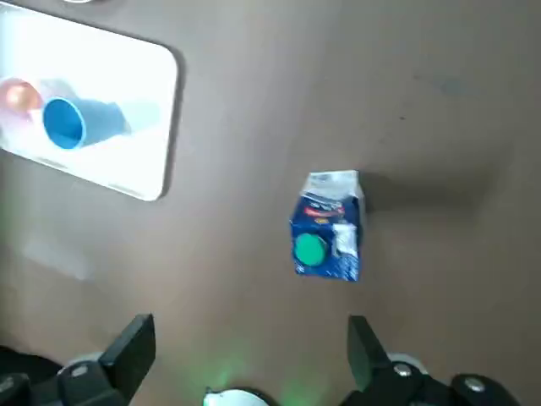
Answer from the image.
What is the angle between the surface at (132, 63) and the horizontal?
2 degrees

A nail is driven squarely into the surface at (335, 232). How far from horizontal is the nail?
89 degrees

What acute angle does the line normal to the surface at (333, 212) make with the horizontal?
3 degrees

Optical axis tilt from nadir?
24 degrees

